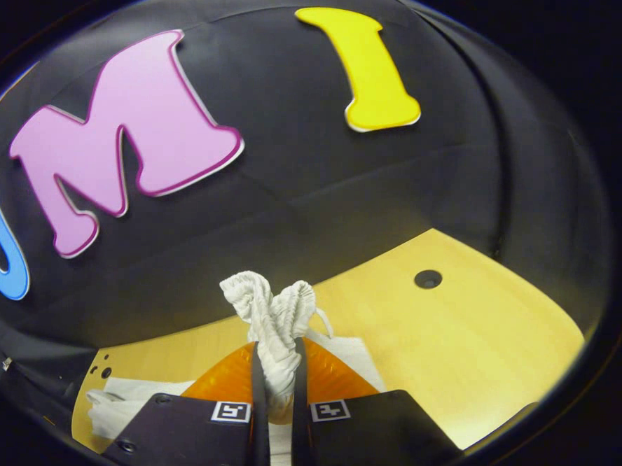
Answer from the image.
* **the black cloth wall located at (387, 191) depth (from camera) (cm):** 43.5
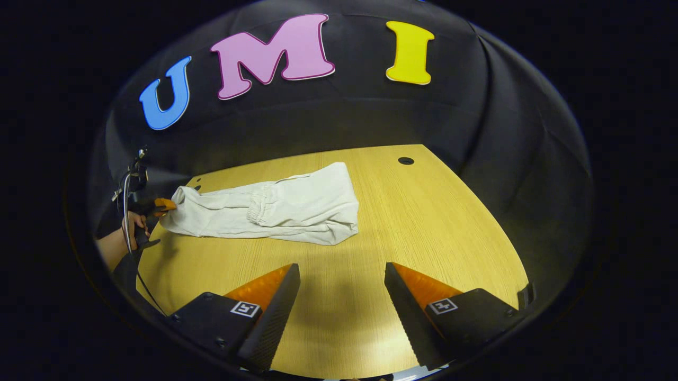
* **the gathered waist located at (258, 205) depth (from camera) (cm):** 36.8
